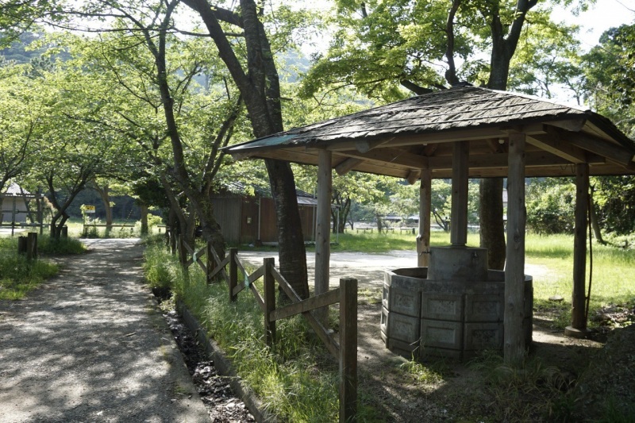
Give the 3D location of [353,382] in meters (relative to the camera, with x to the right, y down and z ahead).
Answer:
(0.30, 1.42, 4.23)

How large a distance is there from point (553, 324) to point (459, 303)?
3.44m

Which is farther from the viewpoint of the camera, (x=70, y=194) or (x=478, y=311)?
(x=70, y=194)

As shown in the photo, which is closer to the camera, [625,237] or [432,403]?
[432,403]

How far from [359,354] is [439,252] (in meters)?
1.70

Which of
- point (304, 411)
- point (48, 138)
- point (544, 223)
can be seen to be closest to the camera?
point (304, 411)

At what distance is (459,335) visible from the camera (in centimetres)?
607

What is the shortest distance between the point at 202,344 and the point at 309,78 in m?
7.64

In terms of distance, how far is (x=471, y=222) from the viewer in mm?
68812

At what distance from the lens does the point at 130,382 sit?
19.3 ft

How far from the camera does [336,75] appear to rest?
42.7ft

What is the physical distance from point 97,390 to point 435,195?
4750 cm

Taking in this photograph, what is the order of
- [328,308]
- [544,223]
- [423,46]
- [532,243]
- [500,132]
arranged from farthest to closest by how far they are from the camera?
[544,223]
[532,243]
[423,46]
[328,308]
[500,132]

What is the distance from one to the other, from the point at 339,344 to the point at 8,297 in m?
9.45

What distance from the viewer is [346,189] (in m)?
30.7

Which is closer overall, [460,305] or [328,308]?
[460,305]

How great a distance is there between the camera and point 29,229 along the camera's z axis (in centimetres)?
3400

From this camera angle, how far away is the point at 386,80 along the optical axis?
13.4 metres

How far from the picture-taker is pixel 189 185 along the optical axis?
507 inches

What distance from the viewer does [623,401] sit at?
378cm

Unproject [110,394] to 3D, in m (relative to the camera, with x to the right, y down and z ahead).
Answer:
(-2.23, 1.97, 5.46)

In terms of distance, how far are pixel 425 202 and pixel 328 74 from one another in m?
5.06

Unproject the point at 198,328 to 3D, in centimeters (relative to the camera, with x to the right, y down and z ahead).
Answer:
(-191, 188, 817)
